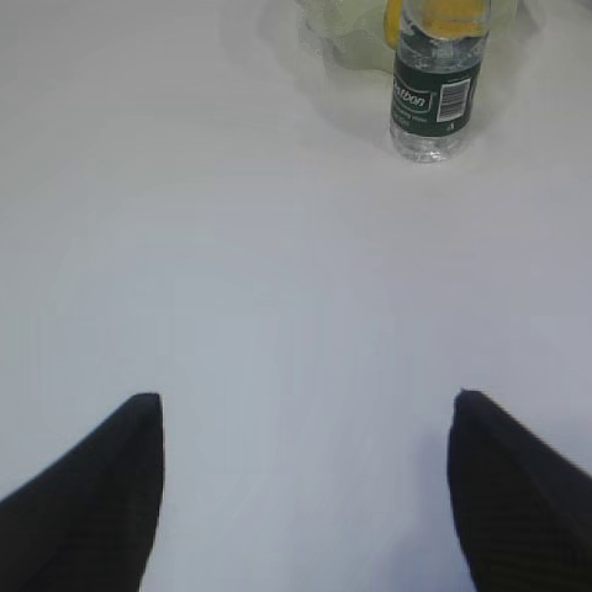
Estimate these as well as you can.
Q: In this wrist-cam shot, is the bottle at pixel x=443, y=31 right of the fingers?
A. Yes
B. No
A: A
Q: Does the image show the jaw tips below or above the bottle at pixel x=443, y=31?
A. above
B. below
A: B
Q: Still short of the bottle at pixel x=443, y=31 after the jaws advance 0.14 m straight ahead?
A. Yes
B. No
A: A
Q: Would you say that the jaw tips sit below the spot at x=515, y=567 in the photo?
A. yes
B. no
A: B
